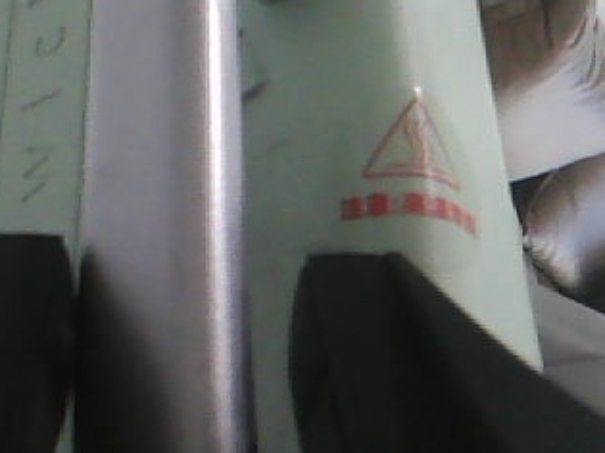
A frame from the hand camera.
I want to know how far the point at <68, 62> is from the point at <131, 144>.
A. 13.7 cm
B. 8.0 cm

B.

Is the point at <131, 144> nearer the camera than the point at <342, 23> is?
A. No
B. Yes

B.

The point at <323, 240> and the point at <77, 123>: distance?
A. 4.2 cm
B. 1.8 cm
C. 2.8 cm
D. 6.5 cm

D.

